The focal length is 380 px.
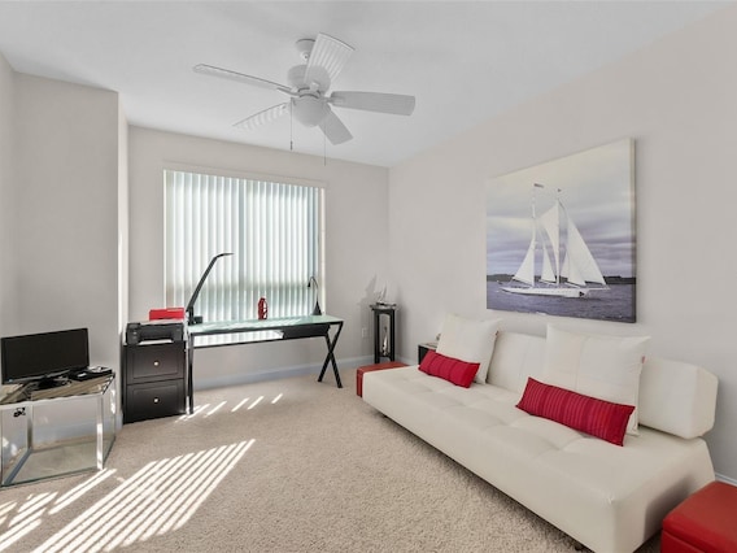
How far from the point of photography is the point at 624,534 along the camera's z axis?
150 centimetres

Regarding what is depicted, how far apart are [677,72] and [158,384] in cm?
426

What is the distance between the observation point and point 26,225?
2719mm

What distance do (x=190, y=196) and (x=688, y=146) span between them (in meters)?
4.09

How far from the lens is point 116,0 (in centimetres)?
198

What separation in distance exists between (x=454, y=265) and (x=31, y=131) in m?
3.61

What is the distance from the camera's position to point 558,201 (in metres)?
2.82

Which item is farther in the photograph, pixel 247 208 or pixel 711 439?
pixel 247 208

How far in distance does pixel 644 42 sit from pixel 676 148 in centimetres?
69

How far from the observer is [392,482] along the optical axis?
2.23 meters

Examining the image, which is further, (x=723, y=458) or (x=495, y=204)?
(x=495, y=204)

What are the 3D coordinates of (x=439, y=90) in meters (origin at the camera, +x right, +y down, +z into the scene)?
(0.54, -1.42, 2.90)

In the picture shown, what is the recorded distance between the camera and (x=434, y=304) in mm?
4235

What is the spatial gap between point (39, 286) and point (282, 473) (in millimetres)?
2190

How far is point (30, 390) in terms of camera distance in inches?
92.8

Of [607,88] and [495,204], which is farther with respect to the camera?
[495,204]

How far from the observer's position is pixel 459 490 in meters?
2.14

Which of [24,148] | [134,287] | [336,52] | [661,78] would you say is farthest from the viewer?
[134,287]

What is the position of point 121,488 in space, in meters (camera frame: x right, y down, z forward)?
(-1.41, 1.21, 2.19)

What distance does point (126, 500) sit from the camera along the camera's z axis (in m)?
2.08

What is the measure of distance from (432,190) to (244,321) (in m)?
2.50

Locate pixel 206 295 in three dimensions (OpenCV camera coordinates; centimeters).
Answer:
(-170, 20, 403)

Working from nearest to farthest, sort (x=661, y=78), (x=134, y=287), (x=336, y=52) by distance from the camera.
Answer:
(x=336, y=52) → (x=661, y=78) → (x=134, y=287)
